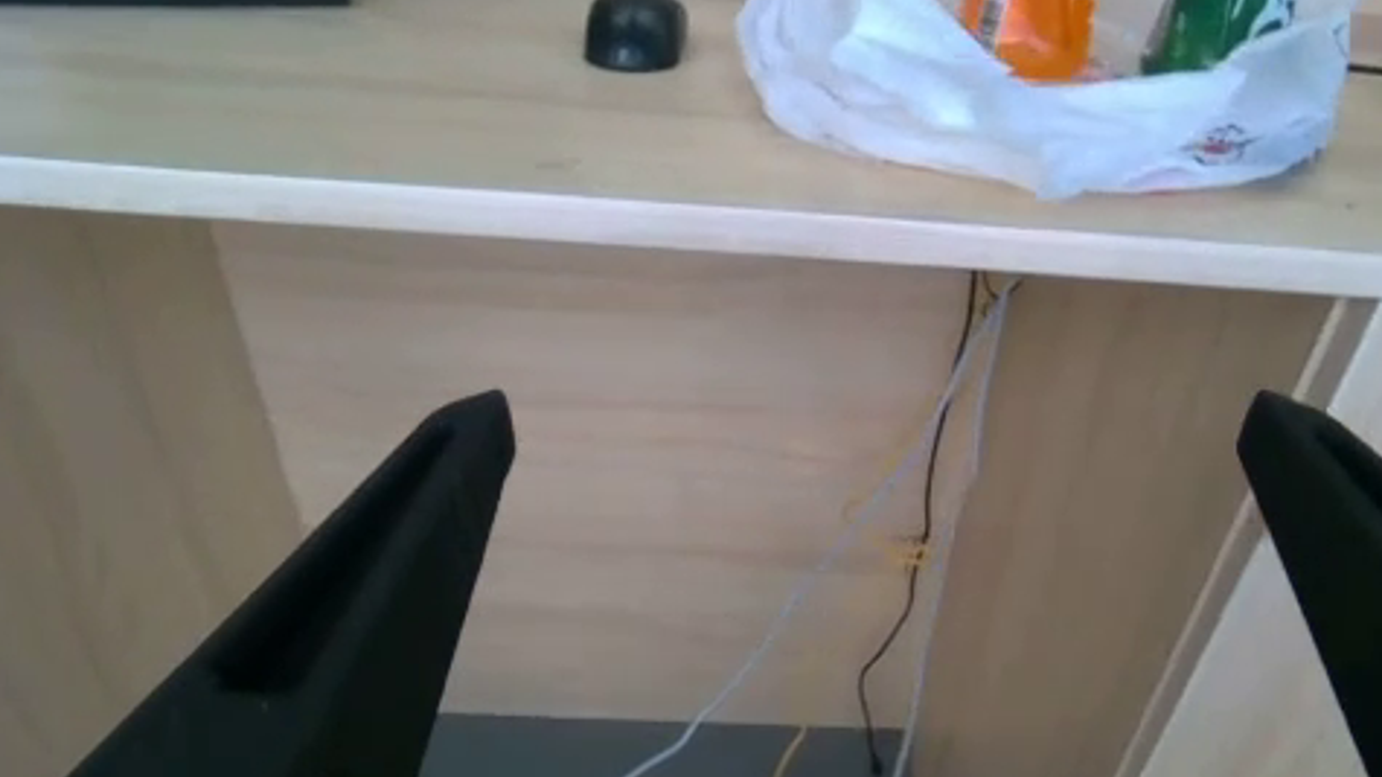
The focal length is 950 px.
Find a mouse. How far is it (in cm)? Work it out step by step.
Location: (635, 16)
Edges: (586, 29), (685, 29)
Size in pixels = 685 - 586 = 99 px
True size ≈ 5.1 cm
Depth = focal length * true size / size in pixels = 950 * 5.1 / 99 = 48.9 cm
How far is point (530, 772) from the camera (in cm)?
120.0
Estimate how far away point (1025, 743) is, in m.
0.794
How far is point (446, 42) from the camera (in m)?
0.509
